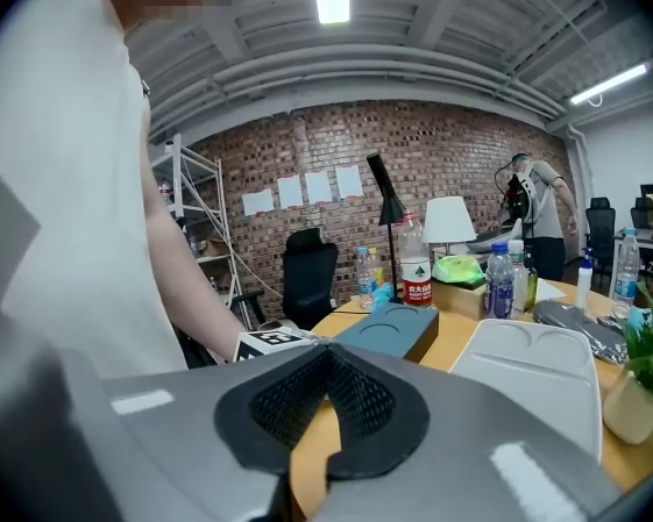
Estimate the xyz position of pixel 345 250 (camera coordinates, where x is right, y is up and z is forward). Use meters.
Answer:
(0.172, 0.097, 1.610)

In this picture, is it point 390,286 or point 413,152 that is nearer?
point 390,286

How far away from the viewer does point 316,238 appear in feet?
4.042

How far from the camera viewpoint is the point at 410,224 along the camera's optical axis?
473mm

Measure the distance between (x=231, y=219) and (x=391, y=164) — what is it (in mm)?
1636

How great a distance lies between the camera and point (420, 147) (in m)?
1.417

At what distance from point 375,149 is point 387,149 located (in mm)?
113

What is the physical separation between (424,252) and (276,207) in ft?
4.665

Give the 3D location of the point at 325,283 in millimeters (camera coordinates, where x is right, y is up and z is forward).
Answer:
(-8, -151, 1190)

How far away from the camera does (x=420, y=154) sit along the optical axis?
1431mm

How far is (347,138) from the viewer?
56.74 inches

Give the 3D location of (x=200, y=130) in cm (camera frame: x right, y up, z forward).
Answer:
(-140.7, 146.0, 144.6)

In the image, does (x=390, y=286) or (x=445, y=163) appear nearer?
(x=390, y=286)

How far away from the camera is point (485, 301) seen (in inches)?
14.30

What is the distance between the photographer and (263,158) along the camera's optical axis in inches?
59.01

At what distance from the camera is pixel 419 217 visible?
154.0cm

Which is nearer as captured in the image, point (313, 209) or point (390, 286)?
point (390, 286)

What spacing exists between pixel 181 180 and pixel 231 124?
0.972 m

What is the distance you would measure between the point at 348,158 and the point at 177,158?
55.01 inches

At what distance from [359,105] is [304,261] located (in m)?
1.606

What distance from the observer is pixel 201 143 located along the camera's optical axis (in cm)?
147.1
